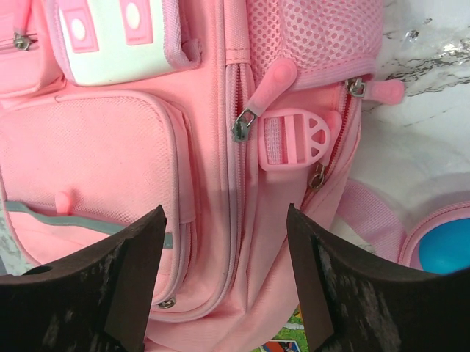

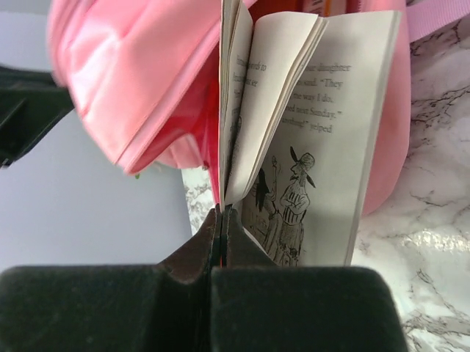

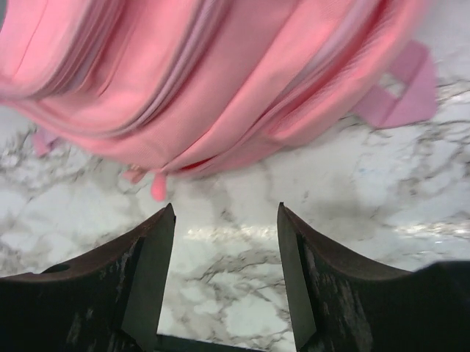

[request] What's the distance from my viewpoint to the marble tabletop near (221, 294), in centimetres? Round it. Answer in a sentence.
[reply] The estimated depth of the marble tabletop near (221, 294) from the camera is 26 cm.
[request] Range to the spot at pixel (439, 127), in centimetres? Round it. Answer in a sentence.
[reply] From the lens, the spot at pixel (439, 127) is about 19 cm away.
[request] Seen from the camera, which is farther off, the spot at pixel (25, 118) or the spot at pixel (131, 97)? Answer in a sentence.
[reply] Checking the spot at pixel (25, 118) against the spot at pixel (131, 97), the farther from the camera turns out to be the spot at pixel (25, 118).
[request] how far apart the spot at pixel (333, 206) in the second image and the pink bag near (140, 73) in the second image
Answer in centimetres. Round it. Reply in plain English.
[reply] Straight-line distance, the spot at pixel (333, 206) in the second image to the pink bag near (140, 73) in the second image: 12 cm.
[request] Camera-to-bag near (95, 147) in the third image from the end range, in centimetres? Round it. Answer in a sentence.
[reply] The bag near (95, 147) in the third image from the end appears at a camera distance of 20 cm.
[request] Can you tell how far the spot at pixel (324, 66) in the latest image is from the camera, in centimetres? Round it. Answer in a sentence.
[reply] The distance between the lens and the spot at pixel (324, 66) in the latest image is 14 cm.
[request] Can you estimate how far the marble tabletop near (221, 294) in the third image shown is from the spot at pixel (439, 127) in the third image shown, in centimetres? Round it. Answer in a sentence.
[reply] The vector from the spot at pixel (439, 127) in the third image shown to the marble tabletop near (221, 294) in the third image shown has a length of 22 cm.
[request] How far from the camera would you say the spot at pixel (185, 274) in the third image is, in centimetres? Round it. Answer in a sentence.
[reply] From where the picture was taken, the spot at pixel (185, 274) in the third image is about 28 cm away.
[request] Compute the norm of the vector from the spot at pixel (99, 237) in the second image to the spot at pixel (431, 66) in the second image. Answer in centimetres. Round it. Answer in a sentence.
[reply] The direct distance between the spot at pixel (99, 237) in the second image and the spot at pixel (431, 66) in the second image works out to 75 cm.
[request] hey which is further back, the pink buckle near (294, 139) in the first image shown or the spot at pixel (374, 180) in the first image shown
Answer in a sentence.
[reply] In terms of distance to the camera, between the pink buckle near (294, 139) in the first image shown and the spot at pixel (374, 180) in the first image shown the larger belongs to the spot at pixel (374, 180) in the first image shown.
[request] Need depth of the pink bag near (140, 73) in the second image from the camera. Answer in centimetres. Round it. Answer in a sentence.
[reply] The distance between the lens and the pink bag near (140, 73) in the second image is 15 cm.
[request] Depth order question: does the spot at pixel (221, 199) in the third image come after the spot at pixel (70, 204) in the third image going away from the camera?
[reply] no
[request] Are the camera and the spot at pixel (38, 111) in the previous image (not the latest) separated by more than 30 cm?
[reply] no
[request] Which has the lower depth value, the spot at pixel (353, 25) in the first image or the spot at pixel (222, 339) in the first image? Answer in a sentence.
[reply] When the spot at pixel (353, 25) in the first image and the spot at pixel (222, 339) in the first image are compared by distance to the camera, the closer is the spot at pixel (353, 25) in the first image.
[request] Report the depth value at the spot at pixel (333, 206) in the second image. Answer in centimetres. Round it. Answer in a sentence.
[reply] The distance between the lens and the spot at pixel (333, 206) in the second image is 14 cm.
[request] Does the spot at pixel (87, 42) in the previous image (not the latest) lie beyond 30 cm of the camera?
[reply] no
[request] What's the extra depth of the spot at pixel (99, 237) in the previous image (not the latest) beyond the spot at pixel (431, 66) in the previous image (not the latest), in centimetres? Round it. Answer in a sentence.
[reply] Seen from the camera, the spot at pixel (99, 237) in the previous image (not the latest) lies further off than the spot at pixel (431, 66) in the previous image (not the latest) by about 50 cm.
